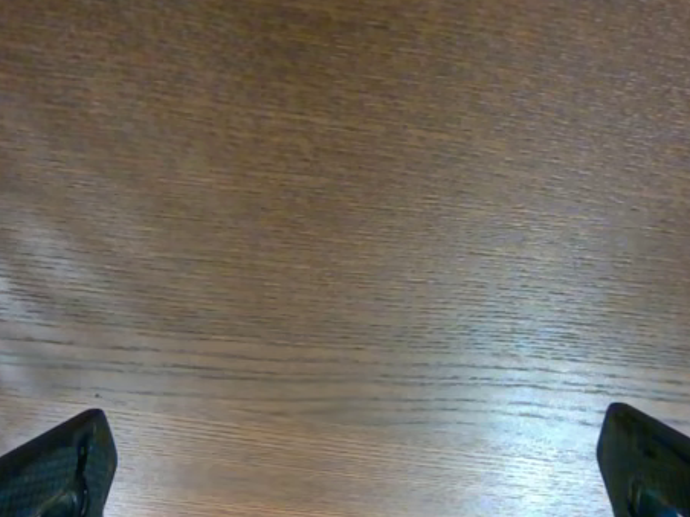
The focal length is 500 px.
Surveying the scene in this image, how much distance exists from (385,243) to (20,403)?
0.16 meters

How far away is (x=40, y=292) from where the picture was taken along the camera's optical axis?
0.589 ft

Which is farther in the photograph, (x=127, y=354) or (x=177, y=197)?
(x=127, y=354)

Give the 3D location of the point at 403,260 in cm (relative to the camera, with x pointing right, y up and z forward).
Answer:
(2.0, -0.1, 16.8)

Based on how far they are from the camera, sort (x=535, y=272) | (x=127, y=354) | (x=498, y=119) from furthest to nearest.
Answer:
(x=127, y=354), (x=535, y=272), (x=498, y=119)

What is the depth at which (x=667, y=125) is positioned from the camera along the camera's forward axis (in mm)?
146

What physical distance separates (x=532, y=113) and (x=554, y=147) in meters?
0.01

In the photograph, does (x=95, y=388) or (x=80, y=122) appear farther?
(x=95, y=388)

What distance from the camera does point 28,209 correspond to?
6.55 inches

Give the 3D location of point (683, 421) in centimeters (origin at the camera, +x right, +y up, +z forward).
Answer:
(13.6, -6.6, 19.3)

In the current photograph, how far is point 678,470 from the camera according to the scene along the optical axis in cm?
7.1

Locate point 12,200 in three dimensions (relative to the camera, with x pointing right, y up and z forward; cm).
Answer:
(-10.9, 1.9, 16.5)

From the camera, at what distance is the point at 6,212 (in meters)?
0.17

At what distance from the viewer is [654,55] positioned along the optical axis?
138 mm

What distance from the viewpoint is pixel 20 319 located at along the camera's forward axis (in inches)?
7.26

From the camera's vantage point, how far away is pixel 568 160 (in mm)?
152

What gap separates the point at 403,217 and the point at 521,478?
0.13m

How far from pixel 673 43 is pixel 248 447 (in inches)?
8.11

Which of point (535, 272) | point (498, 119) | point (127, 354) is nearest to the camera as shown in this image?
point (498, 119)

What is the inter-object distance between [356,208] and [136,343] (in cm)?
9.8

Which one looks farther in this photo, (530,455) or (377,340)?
(530,455)

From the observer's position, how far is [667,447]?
0.07 metres
